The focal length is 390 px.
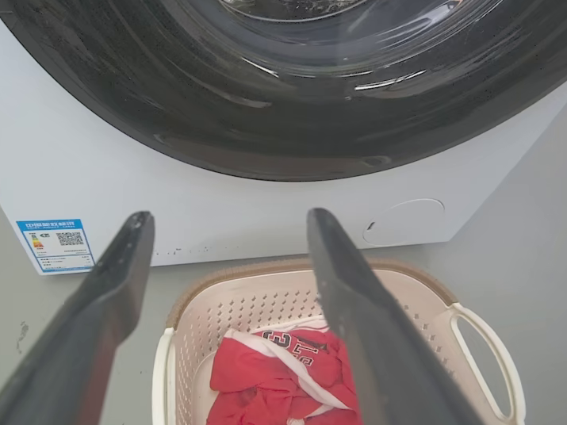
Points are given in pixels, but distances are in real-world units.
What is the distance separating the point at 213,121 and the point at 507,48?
10.12 inches

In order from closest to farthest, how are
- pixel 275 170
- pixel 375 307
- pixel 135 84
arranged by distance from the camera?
pixel 375 307 < pixel 135 84 < pixel 275 170

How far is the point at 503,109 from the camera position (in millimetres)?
373

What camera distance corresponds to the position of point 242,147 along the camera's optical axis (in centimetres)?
35.3

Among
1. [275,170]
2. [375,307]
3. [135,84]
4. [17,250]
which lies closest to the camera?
[375,307]

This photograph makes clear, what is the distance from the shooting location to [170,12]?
27.3 centimetres

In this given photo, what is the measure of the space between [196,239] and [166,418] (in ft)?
0.782

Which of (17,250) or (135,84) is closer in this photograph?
(135,84)

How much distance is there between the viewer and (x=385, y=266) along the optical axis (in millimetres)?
445

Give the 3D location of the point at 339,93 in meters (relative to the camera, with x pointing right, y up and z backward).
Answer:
(0.050, 0.106, -0.348)

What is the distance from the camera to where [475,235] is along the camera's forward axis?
0.715 m

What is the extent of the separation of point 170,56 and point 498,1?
0.877 ft

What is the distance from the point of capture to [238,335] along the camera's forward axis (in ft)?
1.465

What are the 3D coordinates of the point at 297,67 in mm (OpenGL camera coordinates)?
(12, 126, -335)

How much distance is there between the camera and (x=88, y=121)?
32.8 centimetres

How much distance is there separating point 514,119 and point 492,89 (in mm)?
120

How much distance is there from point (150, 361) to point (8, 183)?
269 mm

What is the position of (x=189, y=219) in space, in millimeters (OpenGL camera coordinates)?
(-115, -8, -465)

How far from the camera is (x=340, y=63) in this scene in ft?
1.126

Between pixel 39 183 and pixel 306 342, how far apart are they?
0.340 meters

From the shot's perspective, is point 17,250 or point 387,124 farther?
point 17,250

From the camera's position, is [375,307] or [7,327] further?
[7,327]

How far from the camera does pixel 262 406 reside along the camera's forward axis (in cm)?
39.3
